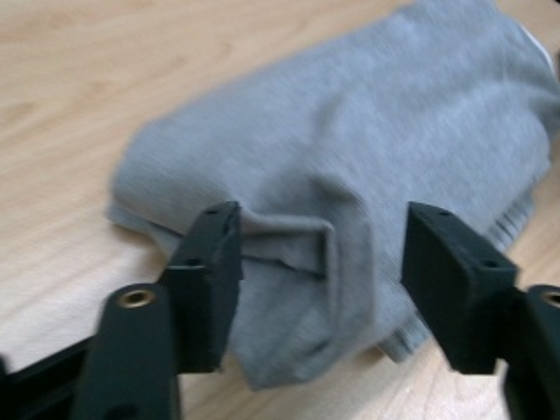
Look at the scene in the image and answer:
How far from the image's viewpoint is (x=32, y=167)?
17.2cm

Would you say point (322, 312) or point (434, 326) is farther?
point (322, 312)

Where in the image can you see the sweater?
(352, 132)

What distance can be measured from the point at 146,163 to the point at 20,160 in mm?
72

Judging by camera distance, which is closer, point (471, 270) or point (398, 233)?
point (471, 270)

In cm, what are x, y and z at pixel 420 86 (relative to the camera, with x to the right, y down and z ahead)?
(6.6, -5.8, 17.8)

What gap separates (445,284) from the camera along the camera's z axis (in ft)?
0.258

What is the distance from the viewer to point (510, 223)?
193mm

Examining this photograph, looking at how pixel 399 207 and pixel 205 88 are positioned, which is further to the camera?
pixel 205 88

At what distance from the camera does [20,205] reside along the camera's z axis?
16.1 centimetres

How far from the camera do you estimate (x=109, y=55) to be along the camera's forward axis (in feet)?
0.715

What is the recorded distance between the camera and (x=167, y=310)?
6.5 centimetres

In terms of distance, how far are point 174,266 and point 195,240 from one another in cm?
1.2

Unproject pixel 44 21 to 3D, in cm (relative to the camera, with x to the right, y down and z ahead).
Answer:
(-13.8, -11.0, 22.3)

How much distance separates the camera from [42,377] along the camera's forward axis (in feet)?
0.206

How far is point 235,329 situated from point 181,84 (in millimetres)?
146

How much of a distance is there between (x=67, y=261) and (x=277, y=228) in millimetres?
89

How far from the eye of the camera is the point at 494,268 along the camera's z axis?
0.070 metres
